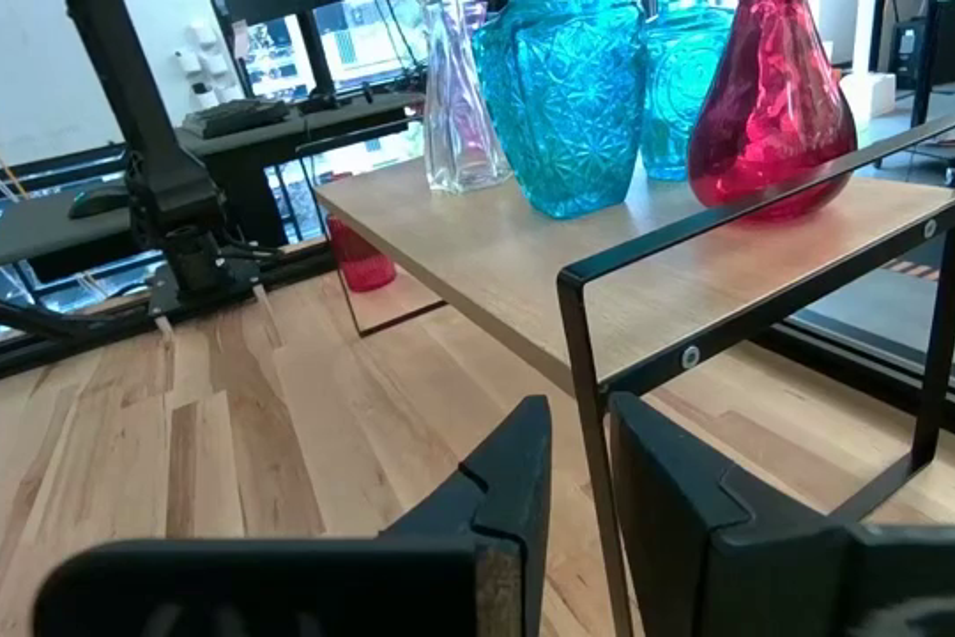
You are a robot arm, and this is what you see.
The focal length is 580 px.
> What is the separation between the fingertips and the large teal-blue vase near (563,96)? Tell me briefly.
The large teal-blue vase near (563,96) sits 19.4 cm from the gripper's fingertips.
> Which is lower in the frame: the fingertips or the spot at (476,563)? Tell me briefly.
In the frame, the spot at (476,563) appears lower than the fingertips.
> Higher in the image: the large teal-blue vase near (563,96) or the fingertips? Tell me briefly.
The large teal-blue vase near (563,96) is higher in the image.
